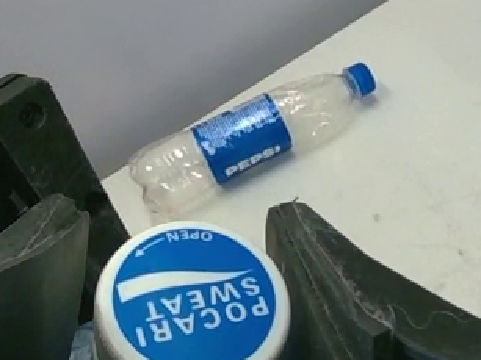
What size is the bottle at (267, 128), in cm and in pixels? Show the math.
Real size ~ 23.9 cm
Opposite edges: (143, 190), (373, 77)
Size in pixels = sqrt((373 - 143)**2 + (190 - 77)**2) = 256 px
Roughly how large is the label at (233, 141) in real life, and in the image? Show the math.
Real size ~ 7.6 cm
Opposite edges: (205, 156), (282, 118)
Size in pixels = sqrt((282 - 205)**2 + (156 - 118)**2) = 86 px
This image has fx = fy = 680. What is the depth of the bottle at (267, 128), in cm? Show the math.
Depth = focal length * real size / size in pixels = 680 * 23.9 / 256 = 63.5 cm
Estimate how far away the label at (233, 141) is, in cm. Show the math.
Depth = focal length * real size / size in pixels = 680 * 7.6 / 86 = 60.1 cm
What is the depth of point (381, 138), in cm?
59.7
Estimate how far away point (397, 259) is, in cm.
50.8
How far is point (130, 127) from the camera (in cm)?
74.2
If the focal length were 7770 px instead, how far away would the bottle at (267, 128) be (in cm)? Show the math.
Depth = focal length * real size / size in pixels = 7770 * 23.9 / 256 = 725.4 cm
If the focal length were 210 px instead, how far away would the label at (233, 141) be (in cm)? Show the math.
Depth = focal length * real size / size in pixels = 210 * 7.6 / 86 = 18.6 cm
